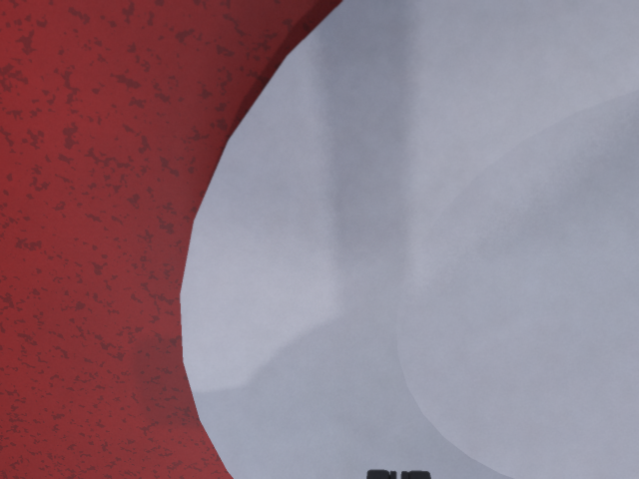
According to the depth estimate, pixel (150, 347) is 17.9 cm from the camera.
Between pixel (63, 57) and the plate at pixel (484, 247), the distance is 9.0 cm.
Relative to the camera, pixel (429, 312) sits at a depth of 16.0 cm.
